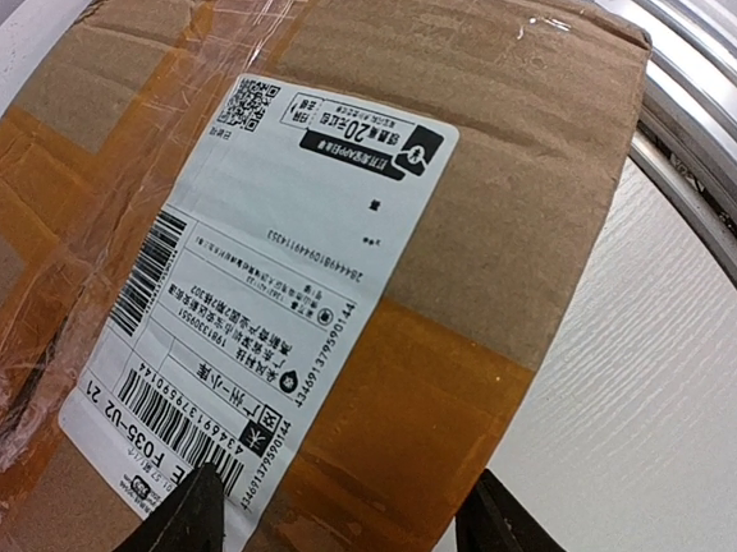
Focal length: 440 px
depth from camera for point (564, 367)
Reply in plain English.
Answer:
The camera sees point (564, 367) at a depth of 14.5 cm.
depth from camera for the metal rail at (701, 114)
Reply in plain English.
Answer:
The camera sees the metal rail at (701, 114) at a depth of 14.6 cm.
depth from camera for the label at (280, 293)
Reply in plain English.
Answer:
The camera sees the label at (280, 293) at a depth of 9.6 cm.
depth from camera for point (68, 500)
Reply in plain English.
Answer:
The camera sees point (68, 500) at a depth of 9.8 cm.
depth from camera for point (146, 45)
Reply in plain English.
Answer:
The camera sees point (146, 45) at a depth of 14.1 cm.
